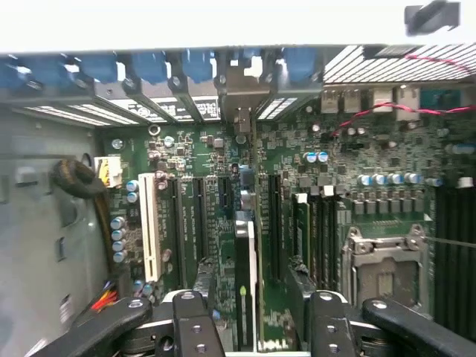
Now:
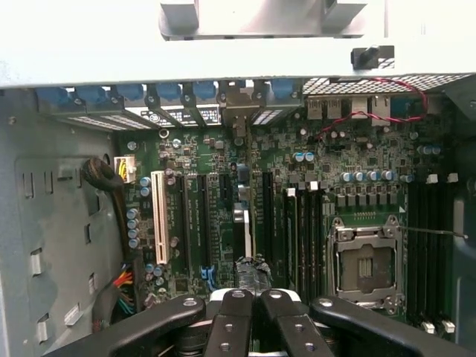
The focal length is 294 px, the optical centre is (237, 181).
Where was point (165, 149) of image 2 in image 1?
[156, 148]
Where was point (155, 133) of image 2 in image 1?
[143, 129]
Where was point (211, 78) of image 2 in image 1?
[207, 47]
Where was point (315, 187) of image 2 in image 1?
[330, 192]
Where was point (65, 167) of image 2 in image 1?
[28, 170]
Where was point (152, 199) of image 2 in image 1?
[141, 206]
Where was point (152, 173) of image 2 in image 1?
[140, 176]
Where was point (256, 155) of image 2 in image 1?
[261, 155]
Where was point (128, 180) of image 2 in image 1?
[111, 184]
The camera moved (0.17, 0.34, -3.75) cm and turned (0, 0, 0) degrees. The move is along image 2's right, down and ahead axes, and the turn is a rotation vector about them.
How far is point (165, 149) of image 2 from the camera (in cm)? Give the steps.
In image 1: (156, 148)
Lens distortion: small
Corrected for the turn = (156, 148) rotated by (0, 0, 0) degrees = (156, 148)
Parallax in x = 156 - 165 = -9 px, too small to triangulate
Estimated depth ≈ 27.5 cm
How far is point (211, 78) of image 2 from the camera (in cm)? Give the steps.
In image 1: (207, 47)
Lens distortion: small
Corrected for the turn = (207, 47) rotated by (0, 0, 0) degrees = (207, 47)
Parallax in y = 47 - 78 = -31 px
Pixels from centre = 47 - 181 = -134 px
Depth = (focal length × move down - pixels from centre × move ahead) / parallax = (294 × 0.34 - (-134) × (-3.75)) / (-31) = (99.96 - 502.5) / (-31) = -402.54 / (-31) = 13.0 cm
